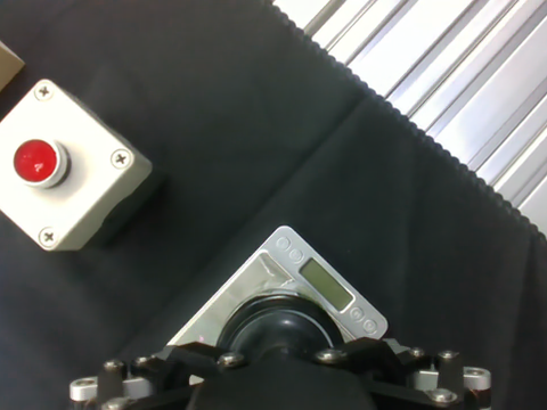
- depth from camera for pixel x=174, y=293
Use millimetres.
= 380
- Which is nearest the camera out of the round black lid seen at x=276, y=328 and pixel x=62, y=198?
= round black lid seen at x=276, y=328
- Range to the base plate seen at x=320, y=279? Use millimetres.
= 369
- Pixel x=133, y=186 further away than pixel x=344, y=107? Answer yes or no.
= No.
